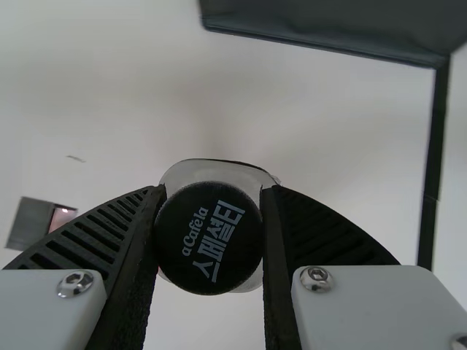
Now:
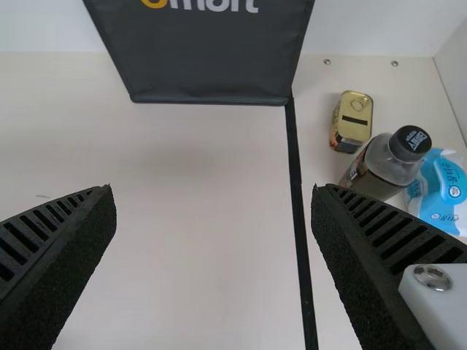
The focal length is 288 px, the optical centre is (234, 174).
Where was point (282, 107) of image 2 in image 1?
[431, 71]
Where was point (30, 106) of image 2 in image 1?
[55, 15]
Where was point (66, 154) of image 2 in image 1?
[104, 100]
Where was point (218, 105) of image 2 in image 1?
[330, 52]
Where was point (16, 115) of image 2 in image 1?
[36, 27]
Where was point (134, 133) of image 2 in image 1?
[201, 81]
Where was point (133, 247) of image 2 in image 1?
hidden
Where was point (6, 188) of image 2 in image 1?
[26, 139]
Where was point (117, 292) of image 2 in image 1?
[166, 309]
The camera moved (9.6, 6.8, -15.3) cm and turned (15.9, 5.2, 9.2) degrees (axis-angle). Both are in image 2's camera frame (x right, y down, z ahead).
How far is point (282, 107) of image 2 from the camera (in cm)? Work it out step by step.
Same point in image 1: (431, 71)
Lens distortion: small
Corrected for the turn = (431, 71) rotated by (-15.9, -5.2, -9.2) degrees = (373, 133)
Disparity in x = 373 − 282 = 91 px
Pixels from centre = 373 − 234 = 139 px
Depth = (focal length × move right − pixels from centre × move ahead) ÷ disparity = (288 × 9.6 − 139 × (-15.3)) ÷ 91 = (2764.8 − (-2126.7)) ÷ 91 = 4891.5 ÷ 91 = 53.8 cm
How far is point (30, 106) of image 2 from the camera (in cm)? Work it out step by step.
Same point in image 1: (55, 15)
Lens distortion: small
Corrected for the turn = (55, 15) rotated by (-15.9, -5.2, -9.2) degrees = (19, 131)
Disparity in y = 131 − 106 = 25 px
Pixels from centre = 131 − 174 = -43 px
Depth = (focal length × move down − pixels from centre × move ahead) ÷ disparity = (288 × 6.8 − (-43) × (-15.3)) ÷ 25 = (1958.4 − 657.9) ÷ 25 = 1300.5 ÷ 25 = 52.0 cm
